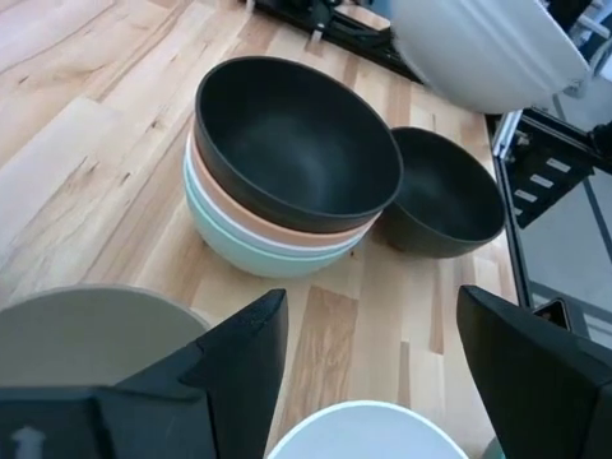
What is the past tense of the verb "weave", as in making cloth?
Wove

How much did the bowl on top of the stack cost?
Can't tell from the photo.

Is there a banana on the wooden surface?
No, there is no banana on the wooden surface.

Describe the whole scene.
Several bowls in different colours sit on a light wooden surface, some of them nested in a stack. A blurry white bowl is at the upper right, and dark gripper fingers reach in from the bottom. Black frame parts run along the far edges of the surface.

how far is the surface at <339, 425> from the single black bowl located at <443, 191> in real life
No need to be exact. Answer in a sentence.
As the crow flies, the single black bowl located at <443, 191> to the surface at <339, 425> is 31 cm.

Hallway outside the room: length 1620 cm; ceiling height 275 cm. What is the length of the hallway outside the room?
The hallway is 1620 cm long.

